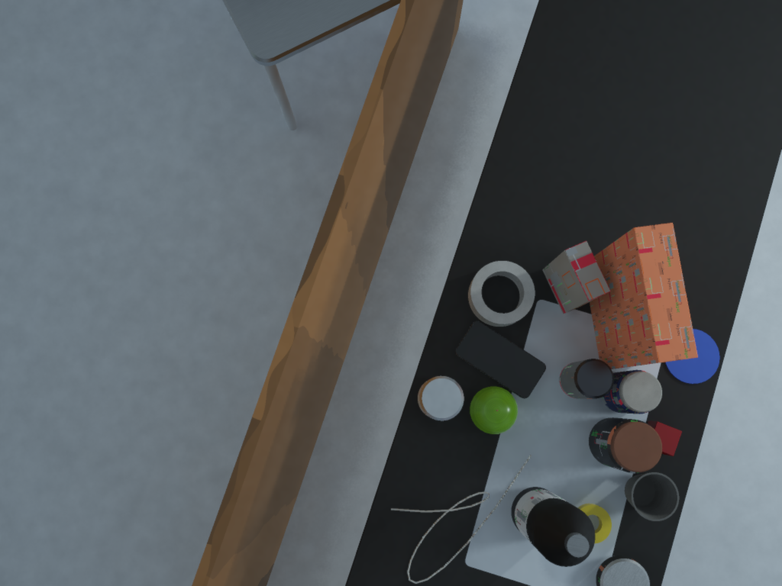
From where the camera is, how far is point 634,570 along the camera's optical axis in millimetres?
1294

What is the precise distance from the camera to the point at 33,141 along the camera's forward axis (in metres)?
2.20

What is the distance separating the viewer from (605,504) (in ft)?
4.41

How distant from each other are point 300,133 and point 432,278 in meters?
0.57

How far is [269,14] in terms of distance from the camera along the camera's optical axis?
1.76 metres

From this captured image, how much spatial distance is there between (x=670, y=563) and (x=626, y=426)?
102.4cm

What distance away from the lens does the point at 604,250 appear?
1.26 m

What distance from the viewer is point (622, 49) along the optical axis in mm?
1462

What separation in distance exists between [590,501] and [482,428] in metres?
0.24

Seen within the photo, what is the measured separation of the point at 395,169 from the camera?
1.77 metres

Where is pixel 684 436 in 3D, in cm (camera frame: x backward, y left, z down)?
(-136.0, -52.6, 25.7)

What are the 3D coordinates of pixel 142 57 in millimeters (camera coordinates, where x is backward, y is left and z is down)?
(-2234, 732, -693)

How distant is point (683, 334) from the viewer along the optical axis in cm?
108.3

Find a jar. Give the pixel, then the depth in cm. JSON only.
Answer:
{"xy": [625, 444], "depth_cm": 121.6}

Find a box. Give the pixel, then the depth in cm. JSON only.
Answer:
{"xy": [576, 278], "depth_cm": 122.1}

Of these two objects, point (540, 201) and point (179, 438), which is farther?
point (179, 438)

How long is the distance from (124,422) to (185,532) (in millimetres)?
343

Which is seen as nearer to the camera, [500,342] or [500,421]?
[500,421]

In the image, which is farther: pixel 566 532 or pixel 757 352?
pixel 757 352
